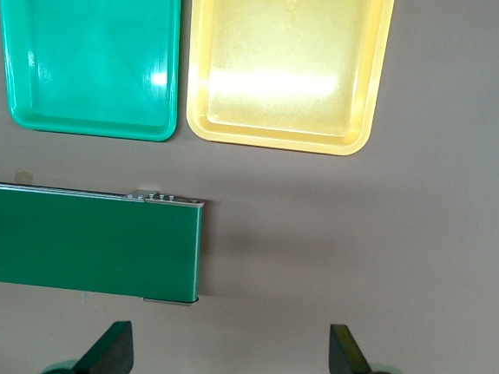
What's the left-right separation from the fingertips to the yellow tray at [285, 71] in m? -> right 0.057
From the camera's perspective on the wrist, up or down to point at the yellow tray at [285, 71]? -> up
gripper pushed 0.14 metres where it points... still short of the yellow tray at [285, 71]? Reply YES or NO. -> YES
